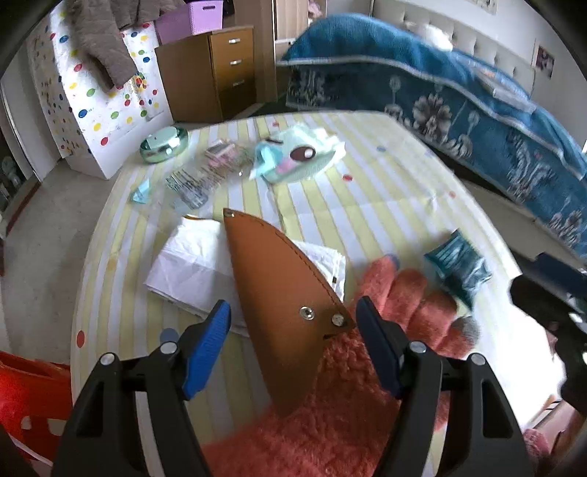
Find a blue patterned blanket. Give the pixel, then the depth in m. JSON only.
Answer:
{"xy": [459, 106], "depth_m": 0.293}

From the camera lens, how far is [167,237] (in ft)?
0.55

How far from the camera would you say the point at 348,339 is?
11.3 centimetres

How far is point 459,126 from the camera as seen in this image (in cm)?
33.0

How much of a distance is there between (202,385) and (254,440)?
46mm

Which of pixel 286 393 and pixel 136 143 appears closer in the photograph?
pixel 286 393

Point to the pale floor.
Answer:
(37, 228)

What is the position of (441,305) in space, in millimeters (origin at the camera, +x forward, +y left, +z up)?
(123, -98, -38)

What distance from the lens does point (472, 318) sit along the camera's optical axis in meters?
0.11

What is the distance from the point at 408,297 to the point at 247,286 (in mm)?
101

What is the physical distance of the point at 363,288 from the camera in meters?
0.13

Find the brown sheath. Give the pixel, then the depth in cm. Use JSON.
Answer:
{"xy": [283, 294], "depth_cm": 12.0}

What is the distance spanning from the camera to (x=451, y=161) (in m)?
0.42

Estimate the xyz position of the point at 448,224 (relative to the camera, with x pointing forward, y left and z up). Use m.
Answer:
(0.175, -0.146, 0.022)

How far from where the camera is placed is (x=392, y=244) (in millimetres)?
162

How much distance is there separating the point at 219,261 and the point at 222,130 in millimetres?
216

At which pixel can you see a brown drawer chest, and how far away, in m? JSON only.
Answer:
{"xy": [220, 73], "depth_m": 0.895}

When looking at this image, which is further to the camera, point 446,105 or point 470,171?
point 470,171

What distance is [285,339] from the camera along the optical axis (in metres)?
0.11

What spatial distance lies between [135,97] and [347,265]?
1.43 metres

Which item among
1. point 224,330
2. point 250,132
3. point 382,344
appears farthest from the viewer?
point 250,132
